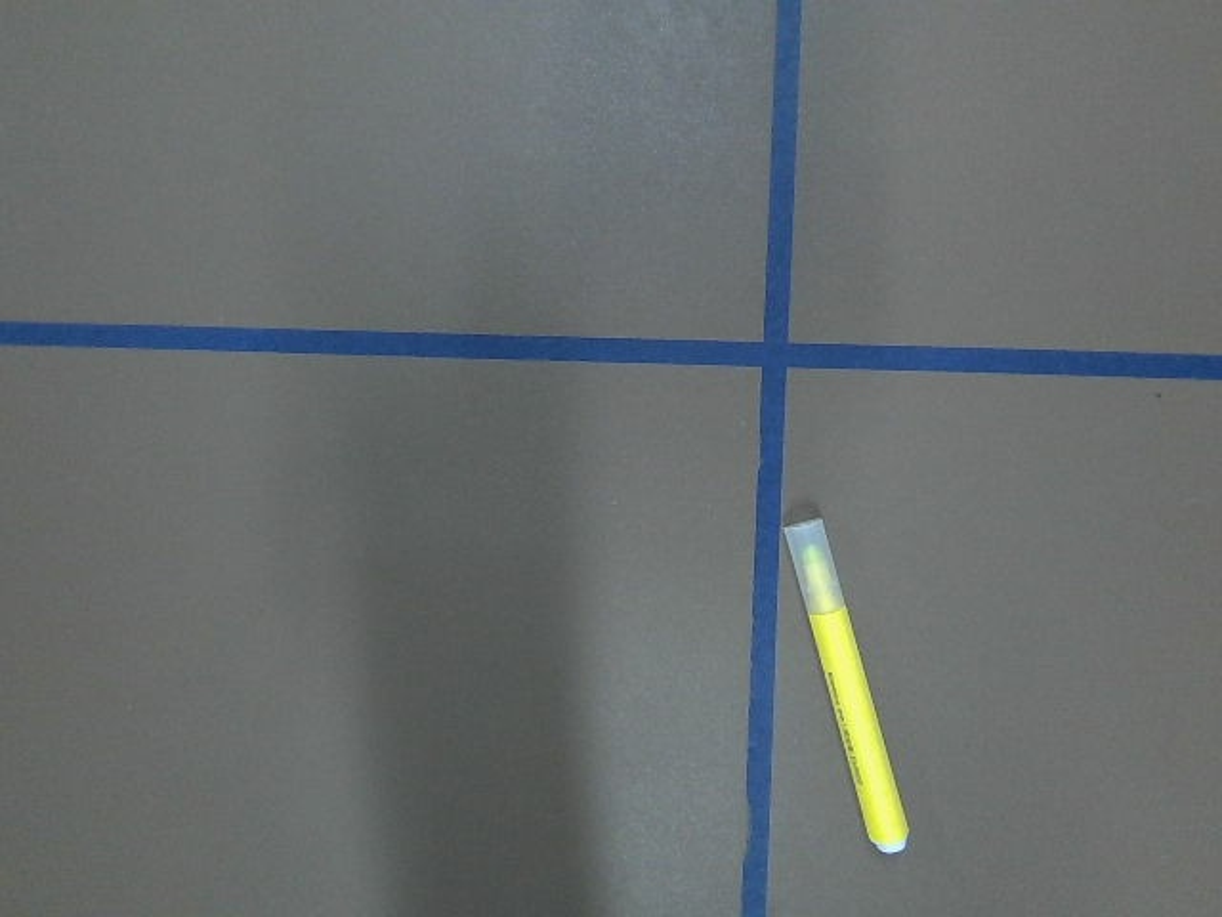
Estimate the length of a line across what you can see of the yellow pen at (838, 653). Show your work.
Physical size ~ 13.7 cm
Edge pixels: (802, 522), (894, 853)
Size in pixels = sqrt((894 - 802)**2 + (853 - 522)**2) = 344 px
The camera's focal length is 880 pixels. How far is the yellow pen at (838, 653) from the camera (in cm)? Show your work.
Depth = focal length * physical size / size in pixels = 880 * 13.7 / 344 = 35.0 cm
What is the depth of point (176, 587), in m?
0.375
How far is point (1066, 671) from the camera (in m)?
0.358
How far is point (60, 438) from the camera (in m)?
0.376
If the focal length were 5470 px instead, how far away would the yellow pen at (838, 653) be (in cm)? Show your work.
Depth = focal length * physical size / size in pixels = 5470 * 13.7 / 344 = 217.8 cm
